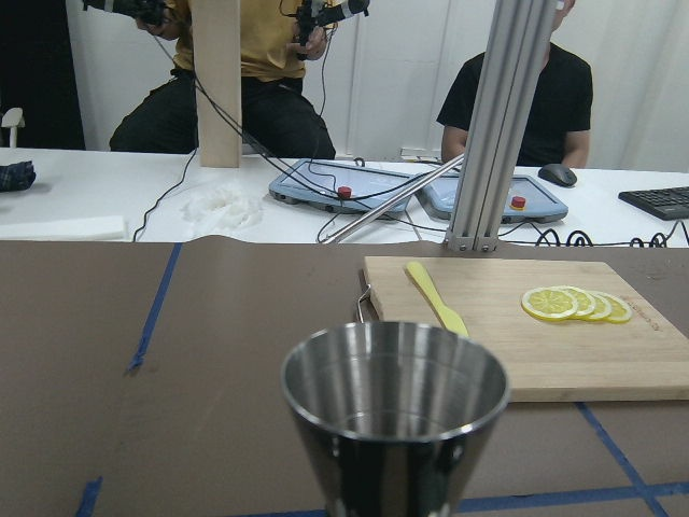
Question: Work out how far the spot at pixel (x=407, y=117) is from the spot at pixel (x=571, y=80).
A. 65.3 centimeters
B. 101.1 centimeters
Answer: B.

Question: Is the spot at pixel (x=231, y=490) or the spot at pixel (x=81, y=196) the nearer one?
A. the spot at pixel (x=231, y=490)
B. the spot at pixel (x=81, y=196)
Answer: A.

Question: which is nearer, the spot at pixel (x=303, y=37) or the spot at pixel (x=571, y=80)
A. the spot at pixel (x=303, y=37)
B. the spot at pixel (x=571, y=80)
Answer: A.

Question: From this vantage point, how far off is the spot at pixel (x=407, y=117)?
A. 253.0 centimeters
B. 430.9 centimeters
Answer: A.

Question: Q: distance between the spot at pixel (x=231, y=490) and the spot at pixel (x=491, y=113)?
A. 97.1 centimeters
B. 24.8 centimeters
C. 12.5 centimeters
D. 49.1 centimeters
Answer: D.

Question: Distance of the spot at pixel (x=303, y=37) relative to the spot at pixel (x=81, y=196)?
A. 118.7 centimeters
B. 58.9 centimeters
Answer: B.

Question: Of the spot at pixel (x=553, y=253) and the spot at pixel (x=491, y=113), which has the smaller depth?
A. the spot at pixel (x=491, y=113)
B. the spot at pixel (x=553, y=253)
Answer: A.

